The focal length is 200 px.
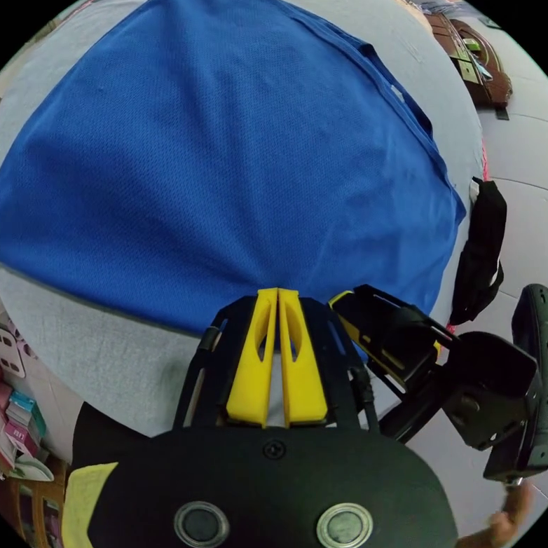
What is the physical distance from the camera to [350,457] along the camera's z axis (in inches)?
1.44

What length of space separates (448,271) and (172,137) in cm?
55.4

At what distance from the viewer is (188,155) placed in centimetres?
12.0

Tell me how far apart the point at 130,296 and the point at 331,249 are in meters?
0.180

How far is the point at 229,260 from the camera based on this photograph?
0.497 feet

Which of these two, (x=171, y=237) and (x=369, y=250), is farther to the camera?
(x=369, y=250)

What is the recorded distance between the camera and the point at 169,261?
0.132 m

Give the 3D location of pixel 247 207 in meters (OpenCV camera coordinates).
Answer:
(-0.020, -0.052, 0.148)

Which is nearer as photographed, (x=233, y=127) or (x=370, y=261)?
(x=233, y=127)

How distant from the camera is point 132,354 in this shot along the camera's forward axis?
5.27 inches

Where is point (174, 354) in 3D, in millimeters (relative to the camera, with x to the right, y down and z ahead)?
(-89, 69, 151)

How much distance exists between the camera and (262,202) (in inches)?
5.96

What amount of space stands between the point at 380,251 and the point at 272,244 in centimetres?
14.2

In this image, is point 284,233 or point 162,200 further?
point 284,233

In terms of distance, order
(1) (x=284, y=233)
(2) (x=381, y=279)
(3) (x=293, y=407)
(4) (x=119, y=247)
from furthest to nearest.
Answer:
(2) (x=381, y=279)
(1) (x=284, y=233)
(4) (x=119, y=247)
(3) (x=293, y=407)

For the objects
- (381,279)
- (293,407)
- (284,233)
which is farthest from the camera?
(381,279)

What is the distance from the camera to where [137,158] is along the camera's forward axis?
10.3cm

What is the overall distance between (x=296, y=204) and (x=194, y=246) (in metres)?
0.091

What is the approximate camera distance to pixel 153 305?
0.126m

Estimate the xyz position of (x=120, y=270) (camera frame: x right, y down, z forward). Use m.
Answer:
(-0.110, -0.005, 0.116)

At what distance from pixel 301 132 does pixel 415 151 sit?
7.80 inches

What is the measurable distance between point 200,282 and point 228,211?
5.7 centimetres

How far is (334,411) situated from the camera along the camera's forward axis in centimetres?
5.5
